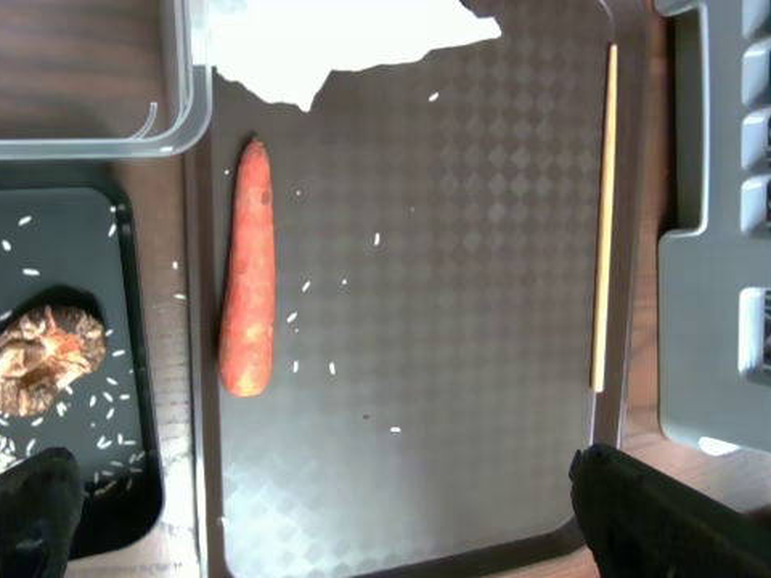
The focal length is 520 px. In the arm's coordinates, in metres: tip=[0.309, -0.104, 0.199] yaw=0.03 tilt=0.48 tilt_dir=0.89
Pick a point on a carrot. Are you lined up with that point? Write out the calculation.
Carrot: pixel (244, 352)
Going straight down, the gripper lands at: (210, 315)
Offset right in the picture ≈ 0.016 m
Offset up in the picture ≈ -0.016 m
Picture right, in the arm's axes = (cos(yaw), sin(yaw)) = (cos(0.03), sin(0.03)) = (1.000, 0.030)
Picture up, in the arm's axes = (-sin(yaw), cos(yaw)) = (-0.030, 1.000)
Move = offset right * picture right + offset up * picture up = 0.016 * (1.000, 0.030) + (-0.016) * (-0.030, 1.000) = (0.016, -0.016) m
Goal = tip + move = (0.309, -0.104) + (0.016, -0.016) = (0.325, -0.120) m
Distance to move = sqrt(0.016^2 + (-0.016)^2) = 0.023 m
Lined up (within 0.02 m)? 0.023 >= 0.02, so no
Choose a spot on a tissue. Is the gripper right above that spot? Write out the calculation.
Tissue: pixel (283, 40)
Going straight down, the gripper lands at: (210, 315)
Offset right in the picture ≈ 0.034 m
Offset up in the picture ≈ 0.141 m
Picture right, in the arm's axes = (cos(yaw), sin(yaw)) = (cos(0.03), sin(0.03)) = (1.000, 0.030)
Picture up, in the arm's axes = (-sin(yaw), cos(yaw)) = (-0.030, 1.000)
Move = offset right * picture right + offset up * picture up = 0.034 * (1.000, 0.030) + 0.141 * (-0.030, 1.000) = (0.030, 0.142) m
Goal = tip + move = (0.309, -0.104) + (0.030, 0.142) = (0.339, 0.038) m
Distance to move = sqrt(0.030^2 + 0.142^2) = 0.145 m
Lined up (within 0.02 m)? 0.145 >= 0.02, so no
